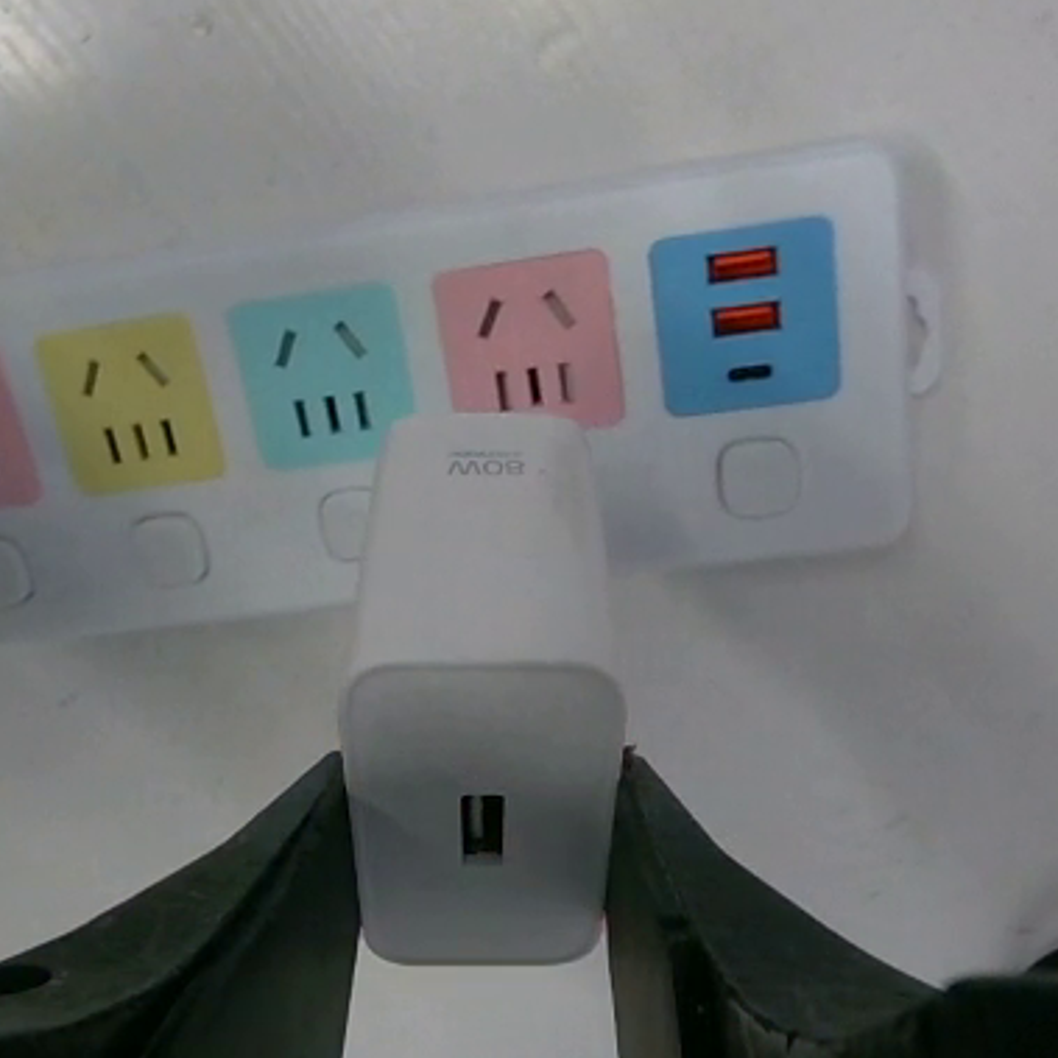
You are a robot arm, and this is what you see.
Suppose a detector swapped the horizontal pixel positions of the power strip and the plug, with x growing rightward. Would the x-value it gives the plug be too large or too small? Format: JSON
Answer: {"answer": "too large"}
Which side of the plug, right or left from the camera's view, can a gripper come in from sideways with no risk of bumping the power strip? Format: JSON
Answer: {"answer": "left"}
